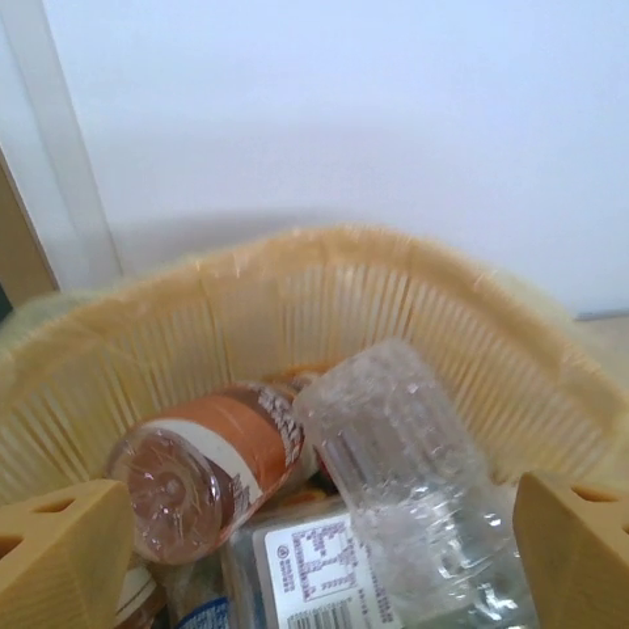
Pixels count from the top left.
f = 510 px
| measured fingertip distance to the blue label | 7.9 in |
